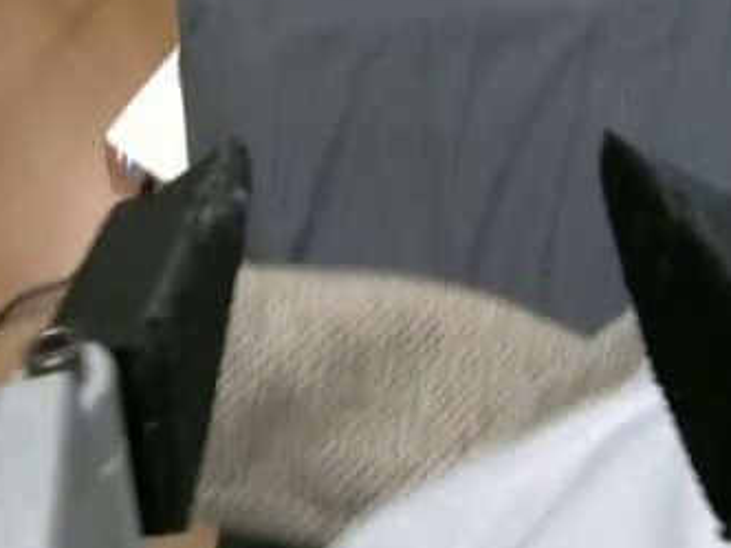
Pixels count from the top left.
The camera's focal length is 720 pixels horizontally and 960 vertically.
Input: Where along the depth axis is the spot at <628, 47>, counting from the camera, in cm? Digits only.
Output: 55.2
